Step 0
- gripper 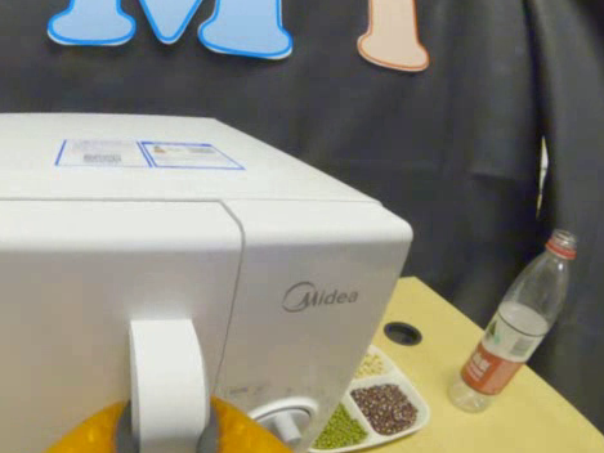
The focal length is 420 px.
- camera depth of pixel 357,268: 6.3 in
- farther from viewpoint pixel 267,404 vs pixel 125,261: Pixel 267,404
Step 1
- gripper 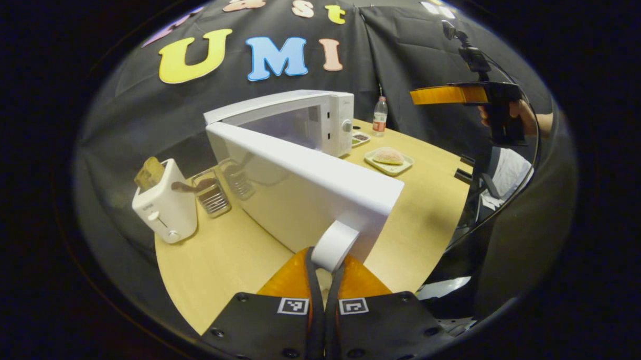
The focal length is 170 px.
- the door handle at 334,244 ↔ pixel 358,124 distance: 39.3 in
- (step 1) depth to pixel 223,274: 10.3 in
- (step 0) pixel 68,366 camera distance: 4.7 in
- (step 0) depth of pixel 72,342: 4.6 in
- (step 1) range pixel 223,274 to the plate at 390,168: 24.4 in
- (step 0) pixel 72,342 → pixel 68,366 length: 0.5 in
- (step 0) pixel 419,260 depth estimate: 32.0 in
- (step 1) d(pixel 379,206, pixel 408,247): 12.7 in
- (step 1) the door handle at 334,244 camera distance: 4.1 in
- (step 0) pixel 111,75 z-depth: 17.7 in
